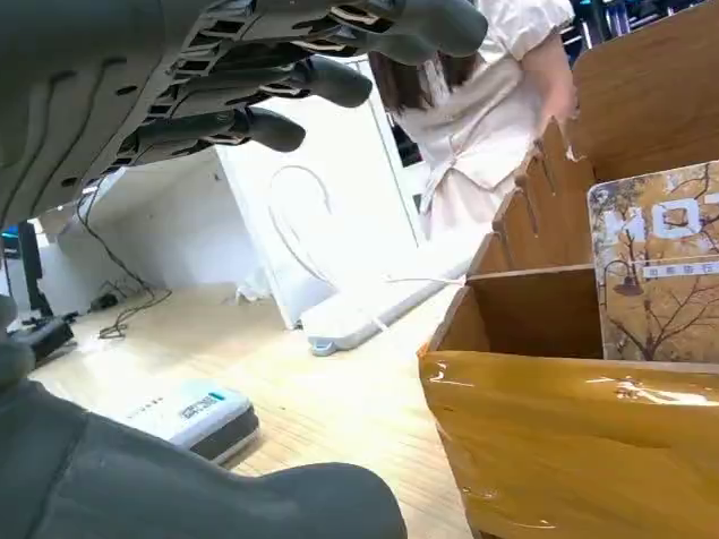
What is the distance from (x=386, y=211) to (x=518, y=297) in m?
0.39

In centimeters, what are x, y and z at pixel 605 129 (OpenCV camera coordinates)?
(10.7, -6.1, 21.0)

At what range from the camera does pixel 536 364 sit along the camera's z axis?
0.11 meters

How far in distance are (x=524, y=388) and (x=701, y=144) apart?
150mm

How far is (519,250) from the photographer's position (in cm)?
16.9

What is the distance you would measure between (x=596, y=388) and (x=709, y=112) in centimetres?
15.0

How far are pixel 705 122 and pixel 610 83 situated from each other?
39mm

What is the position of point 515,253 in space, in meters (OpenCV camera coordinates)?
(0.054, -0.006, 0.167)

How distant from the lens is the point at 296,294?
451 millimetres

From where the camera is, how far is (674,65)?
0.19 metres

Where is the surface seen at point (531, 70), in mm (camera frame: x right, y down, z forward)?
(268, -310, 752)

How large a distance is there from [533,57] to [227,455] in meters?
0.72

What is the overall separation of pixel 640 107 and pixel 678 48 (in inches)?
0.95

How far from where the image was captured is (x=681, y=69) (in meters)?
0.19

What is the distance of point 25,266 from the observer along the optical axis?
1.15 meters

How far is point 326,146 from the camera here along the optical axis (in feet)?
1.58

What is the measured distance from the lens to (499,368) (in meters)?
0.12

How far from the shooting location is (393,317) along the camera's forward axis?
378mm
